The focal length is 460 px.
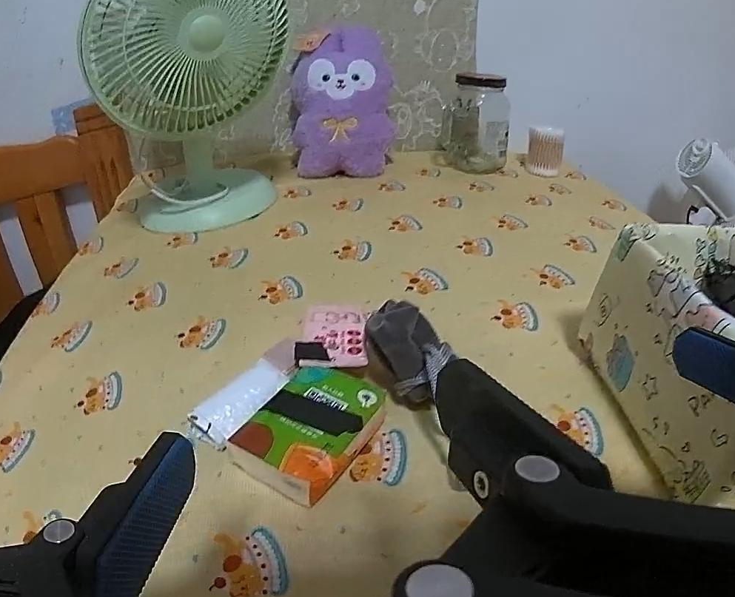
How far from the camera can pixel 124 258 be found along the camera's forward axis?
0.429 metres

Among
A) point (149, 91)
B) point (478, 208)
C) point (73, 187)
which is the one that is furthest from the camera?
point (73, 187)

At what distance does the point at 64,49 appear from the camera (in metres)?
0.514

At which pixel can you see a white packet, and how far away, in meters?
[240,393], 0.249 meters

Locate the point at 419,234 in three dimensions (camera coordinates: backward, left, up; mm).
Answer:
(-457, -52, 65)

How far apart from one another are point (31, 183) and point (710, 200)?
1200 millimetres

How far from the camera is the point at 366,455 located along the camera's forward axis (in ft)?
0.766

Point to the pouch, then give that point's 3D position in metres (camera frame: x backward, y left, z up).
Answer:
(404, 344), at (-0.237, -0.019, -0.024)

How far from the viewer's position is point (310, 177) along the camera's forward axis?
0.613m

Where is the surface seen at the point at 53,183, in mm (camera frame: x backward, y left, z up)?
(-602, 512, 193)

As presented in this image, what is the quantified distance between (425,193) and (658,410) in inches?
15.99

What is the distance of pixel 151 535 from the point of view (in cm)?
8.0

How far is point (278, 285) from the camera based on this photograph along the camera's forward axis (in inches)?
14.87

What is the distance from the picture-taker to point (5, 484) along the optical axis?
7.60 inches

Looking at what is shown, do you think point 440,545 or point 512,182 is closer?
point 440,545

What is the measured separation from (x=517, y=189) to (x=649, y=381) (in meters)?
0.414

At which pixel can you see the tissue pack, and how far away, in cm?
(312, 431), 21.7 cm

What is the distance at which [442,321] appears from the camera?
13.09 inches

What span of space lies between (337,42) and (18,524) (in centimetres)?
65.2

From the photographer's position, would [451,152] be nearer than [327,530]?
No
